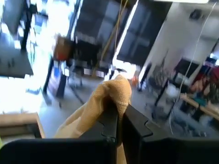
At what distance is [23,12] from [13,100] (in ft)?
5.97

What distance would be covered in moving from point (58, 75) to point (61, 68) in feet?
0.80

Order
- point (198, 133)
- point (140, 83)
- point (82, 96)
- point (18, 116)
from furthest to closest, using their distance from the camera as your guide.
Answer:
point (140, 83) → point (82, 96) → point (198, 133) → point (18, 116)

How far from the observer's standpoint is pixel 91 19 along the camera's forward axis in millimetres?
3650

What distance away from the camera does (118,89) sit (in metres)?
0.09

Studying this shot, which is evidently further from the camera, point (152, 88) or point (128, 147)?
point (152, 88)

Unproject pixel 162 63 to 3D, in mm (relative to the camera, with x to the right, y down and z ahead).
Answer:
(1573, -560, 4423)

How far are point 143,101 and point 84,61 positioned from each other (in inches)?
91.66

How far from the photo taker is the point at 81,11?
11.383ft

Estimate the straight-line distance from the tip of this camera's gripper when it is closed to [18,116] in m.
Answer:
0.74

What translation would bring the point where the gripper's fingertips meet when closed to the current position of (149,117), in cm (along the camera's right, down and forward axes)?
(92.3, 80.0, 332.4)

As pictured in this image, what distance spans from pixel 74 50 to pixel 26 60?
4.113 ft

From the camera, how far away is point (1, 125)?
60.1 centimetres

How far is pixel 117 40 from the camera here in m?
4.17

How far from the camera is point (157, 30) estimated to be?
14.547 ft

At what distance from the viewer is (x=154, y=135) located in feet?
0.20

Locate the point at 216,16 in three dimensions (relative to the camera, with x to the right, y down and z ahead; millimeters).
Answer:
(2619, -1604, 3666)

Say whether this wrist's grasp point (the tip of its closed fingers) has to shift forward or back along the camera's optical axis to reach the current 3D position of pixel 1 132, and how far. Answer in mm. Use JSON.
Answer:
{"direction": "forward", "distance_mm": 461}

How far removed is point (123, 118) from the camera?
0.09 m

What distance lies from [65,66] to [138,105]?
81.58 inches

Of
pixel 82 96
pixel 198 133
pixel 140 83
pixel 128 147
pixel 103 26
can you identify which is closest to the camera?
pixel 128 147

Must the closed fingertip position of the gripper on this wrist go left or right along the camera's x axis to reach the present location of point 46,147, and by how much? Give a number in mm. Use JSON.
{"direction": "left", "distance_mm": 22}

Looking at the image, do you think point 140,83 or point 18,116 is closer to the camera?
point 18,116

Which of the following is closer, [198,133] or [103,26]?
[198,133]

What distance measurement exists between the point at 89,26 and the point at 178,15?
2485mm

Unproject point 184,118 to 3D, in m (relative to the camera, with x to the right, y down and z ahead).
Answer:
(1.433, 0.691, 2.831)

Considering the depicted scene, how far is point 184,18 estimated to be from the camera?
405.2cm
